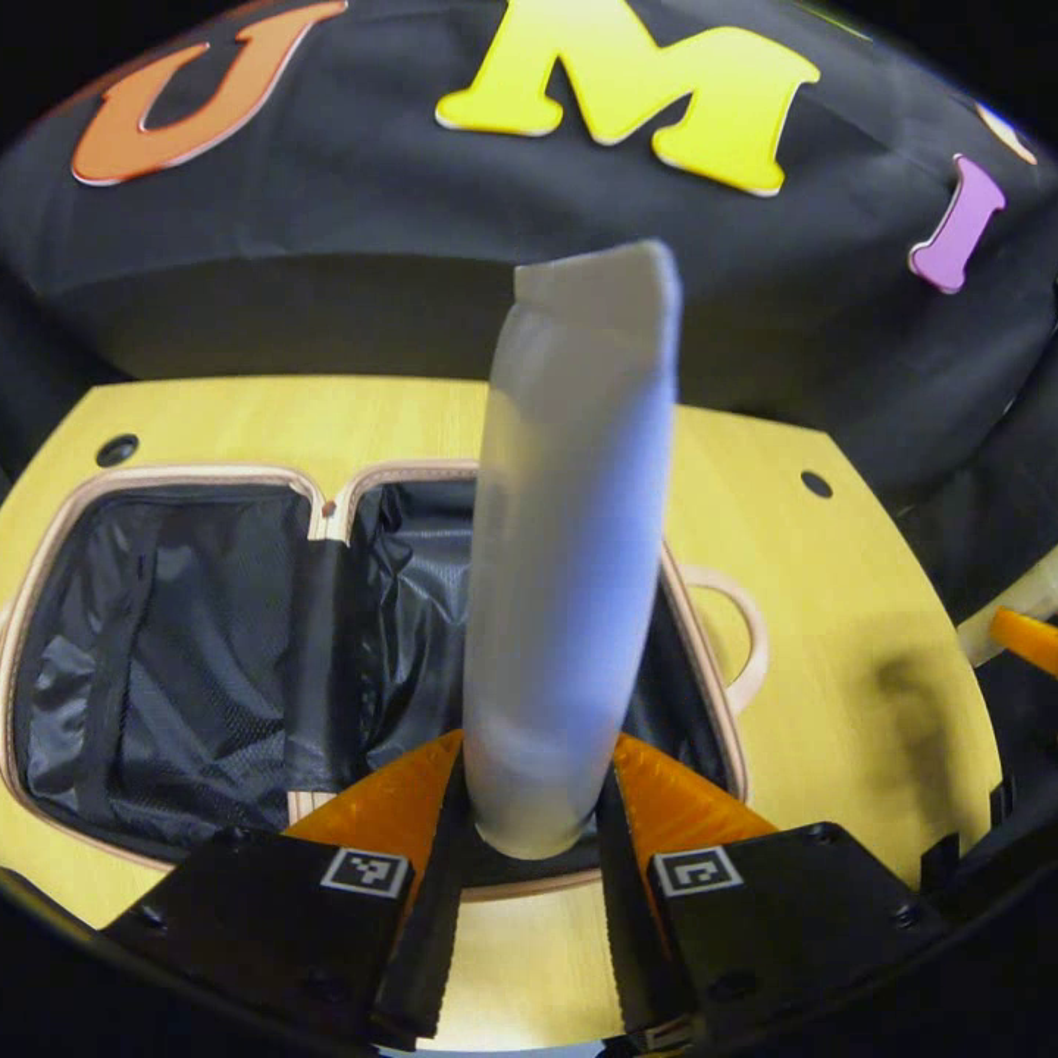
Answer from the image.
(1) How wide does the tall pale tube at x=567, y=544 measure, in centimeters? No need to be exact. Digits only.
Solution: 3
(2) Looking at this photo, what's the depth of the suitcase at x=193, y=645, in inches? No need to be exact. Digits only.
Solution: 8
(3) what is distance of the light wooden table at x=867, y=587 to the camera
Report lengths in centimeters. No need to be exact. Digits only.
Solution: 43
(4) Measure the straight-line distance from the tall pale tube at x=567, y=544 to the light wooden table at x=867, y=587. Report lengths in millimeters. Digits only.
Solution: 511
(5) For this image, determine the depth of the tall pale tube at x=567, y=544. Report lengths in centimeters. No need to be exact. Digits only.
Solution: 7
